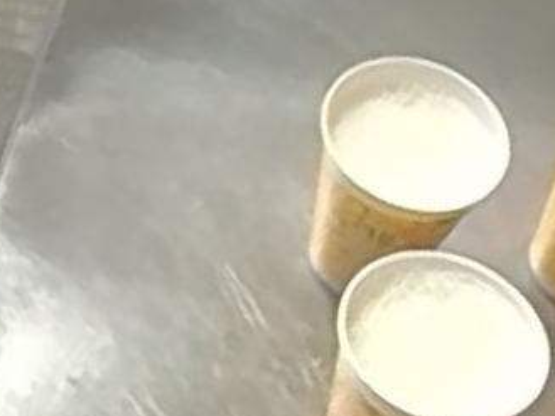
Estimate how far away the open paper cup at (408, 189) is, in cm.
61.3
